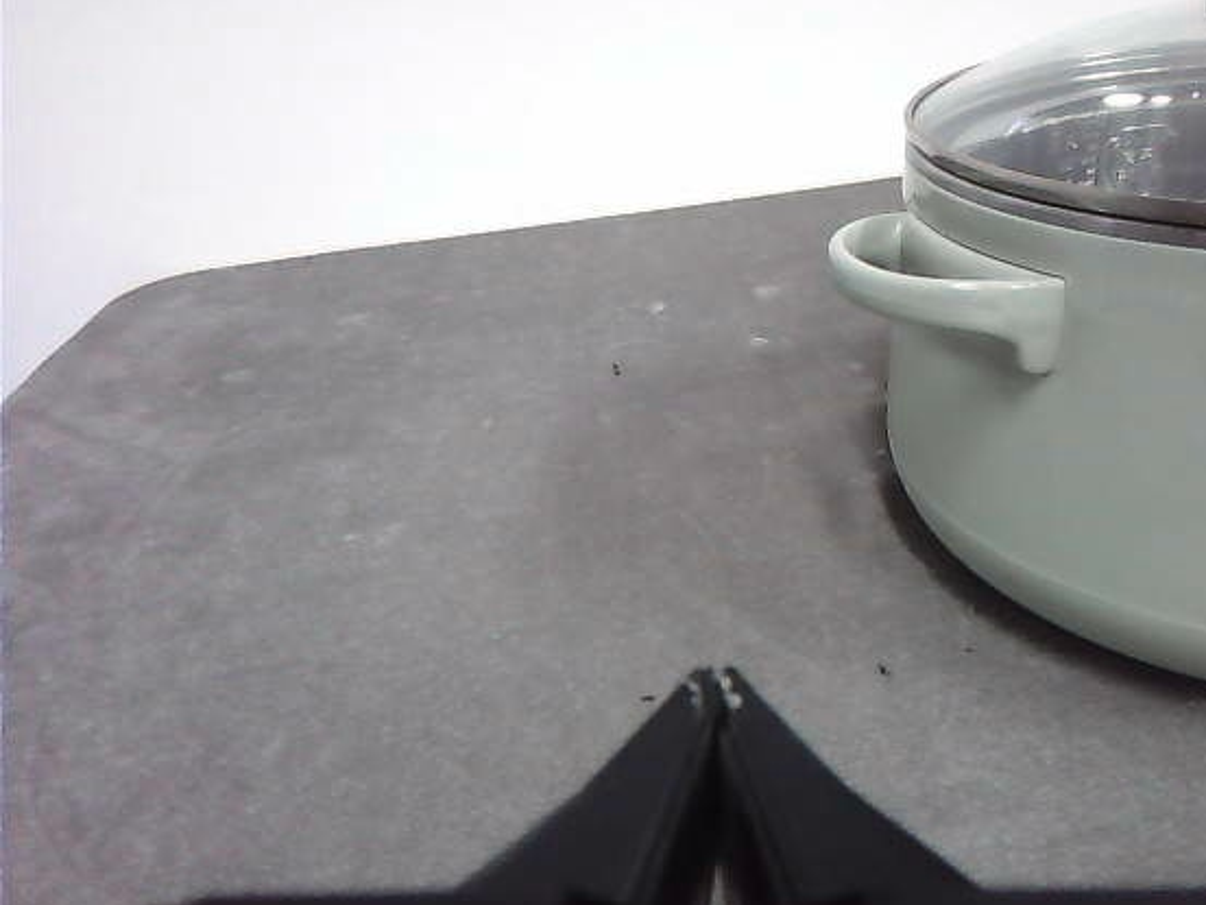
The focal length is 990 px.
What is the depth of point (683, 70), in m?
0.73
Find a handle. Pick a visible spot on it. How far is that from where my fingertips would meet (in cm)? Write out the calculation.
Where the fingertips would meet: at (713, 701), depth ≈ 13.3 cm
Handle: at (1015, 304), depth ≈ 24.1 cm
Ahead = object depth - fingertip depth = 24.1 - 13.3 = 10.8 cm
Right of the fingertips ≈ 7.3 cm
Down from the fingertips ≈ -7.5 cm
Straight-line distance = √(ahead² + right² + down²) = √(10.8² + 7.3² + (-7.5)²) = 15.0 cm
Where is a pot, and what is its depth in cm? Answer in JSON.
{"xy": [1130, 275], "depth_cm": 22.4}
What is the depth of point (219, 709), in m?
0.32
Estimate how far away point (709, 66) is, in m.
0.73
